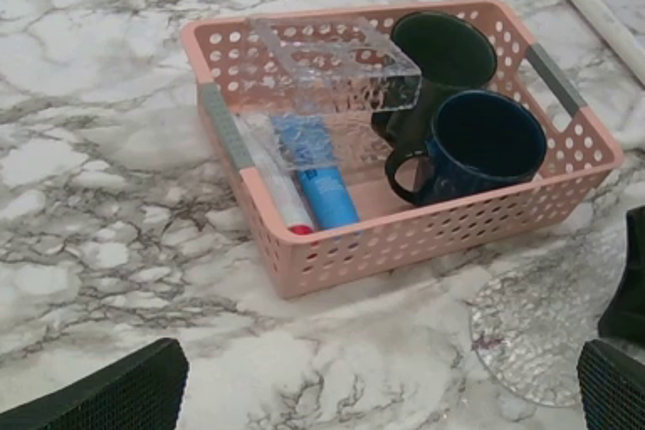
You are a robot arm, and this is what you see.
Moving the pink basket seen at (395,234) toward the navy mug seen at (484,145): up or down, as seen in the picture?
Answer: Up
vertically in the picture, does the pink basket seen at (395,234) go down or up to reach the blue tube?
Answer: Up
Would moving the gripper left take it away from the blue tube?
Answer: Nope
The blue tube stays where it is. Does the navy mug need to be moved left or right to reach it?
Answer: Left
